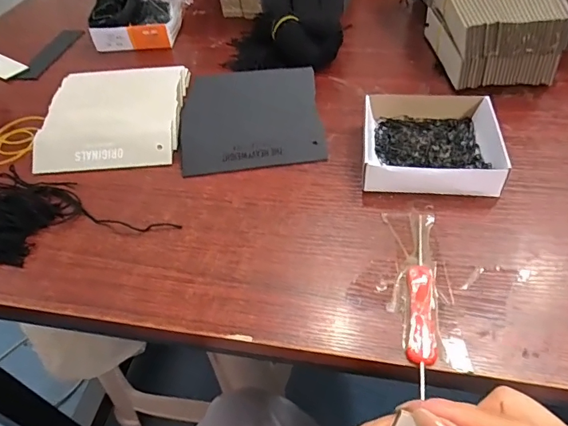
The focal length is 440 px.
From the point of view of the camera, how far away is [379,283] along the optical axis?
0.943ft

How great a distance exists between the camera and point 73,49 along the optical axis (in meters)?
0.574

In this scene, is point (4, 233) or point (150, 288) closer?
point (150, 288)

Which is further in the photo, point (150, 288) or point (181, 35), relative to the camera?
point (181, 35)

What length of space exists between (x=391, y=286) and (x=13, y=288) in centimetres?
26.0

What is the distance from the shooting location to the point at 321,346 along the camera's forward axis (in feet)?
0.857

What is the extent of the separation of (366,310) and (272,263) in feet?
0.237

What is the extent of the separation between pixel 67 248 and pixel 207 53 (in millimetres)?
310

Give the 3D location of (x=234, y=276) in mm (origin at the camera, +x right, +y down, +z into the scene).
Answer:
(-34, 44, 300)

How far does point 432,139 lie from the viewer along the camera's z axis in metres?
0.382

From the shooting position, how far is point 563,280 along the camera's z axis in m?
0.272

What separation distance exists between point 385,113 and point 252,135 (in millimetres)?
125

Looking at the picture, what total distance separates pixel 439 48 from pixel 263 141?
23.5 centimetres

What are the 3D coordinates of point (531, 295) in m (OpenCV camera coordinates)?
(0.152, 0.051, 0.269)

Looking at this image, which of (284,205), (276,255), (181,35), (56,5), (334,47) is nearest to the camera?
(276,255)

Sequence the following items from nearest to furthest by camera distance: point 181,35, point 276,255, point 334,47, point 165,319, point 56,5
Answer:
point 165,319 → point 276,255 → point 334,47 → point 181,35 → point 56,5

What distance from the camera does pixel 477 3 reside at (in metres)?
0.405

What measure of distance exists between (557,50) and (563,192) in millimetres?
150

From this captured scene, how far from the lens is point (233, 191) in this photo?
36.2 centimetres

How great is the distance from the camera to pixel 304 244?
1.031 ft

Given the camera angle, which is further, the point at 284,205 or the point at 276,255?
the point at 284,205

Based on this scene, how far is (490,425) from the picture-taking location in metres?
0.199

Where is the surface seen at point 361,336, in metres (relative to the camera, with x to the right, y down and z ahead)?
(0.046, 0.074, 0.263)
